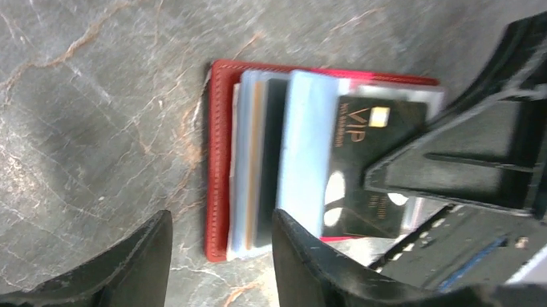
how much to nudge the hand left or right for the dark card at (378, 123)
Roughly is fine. Roughly 9 centimeters right.
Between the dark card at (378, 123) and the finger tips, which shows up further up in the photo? The dark card at (378, 123) is further up in the photo.
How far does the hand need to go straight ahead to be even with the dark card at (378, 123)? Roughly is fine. I'd say 7 centimeters.
